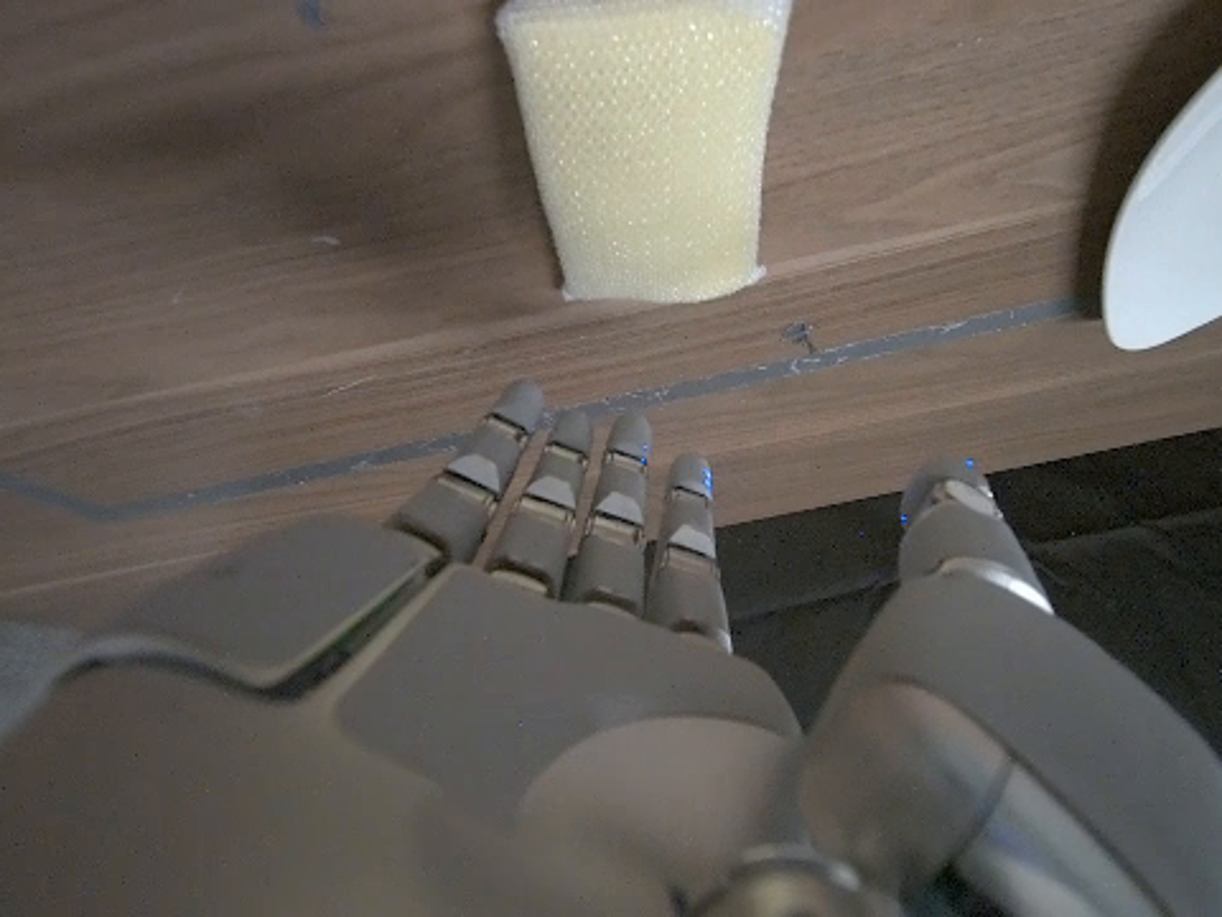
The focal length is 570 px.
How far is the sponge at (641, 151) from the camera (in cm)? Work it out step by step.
True span ≈ 7.0 cm
Opposite edges: (530, 151), (765, 151)
Span in pixels = 765 − 530 = 235 px
Depth = focal length × true span ÷ span in pixels = 570 × 7.0 ÷ 235 = 17.0 cm
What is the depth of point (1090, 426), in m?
0.490
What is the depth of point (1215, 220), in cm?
26.0
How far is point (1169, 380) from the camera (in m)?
0.426
